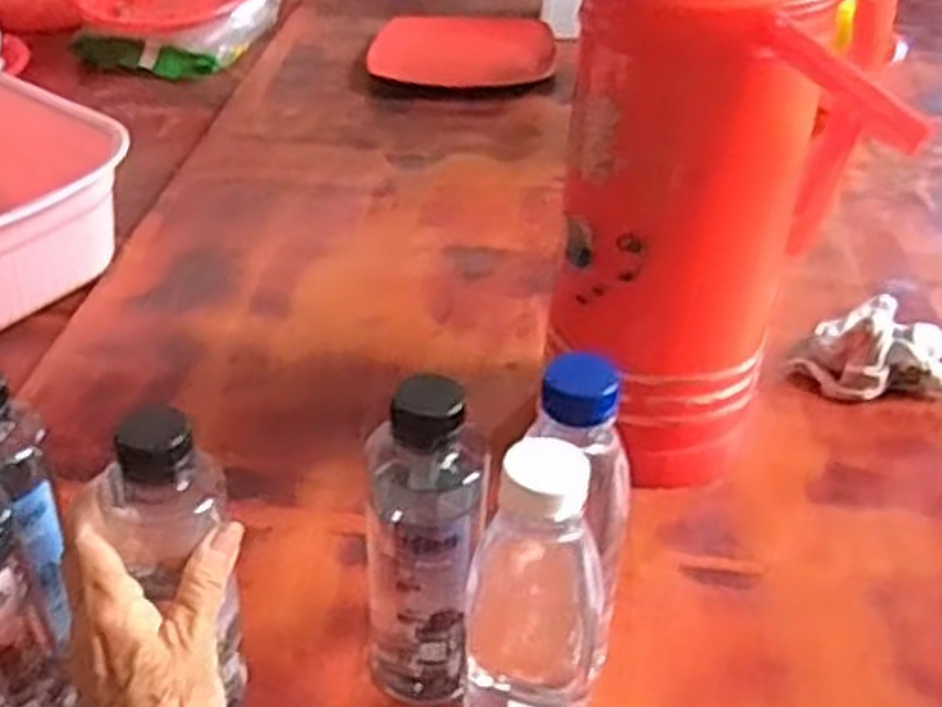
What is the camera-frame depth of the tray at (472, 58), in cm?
116.7
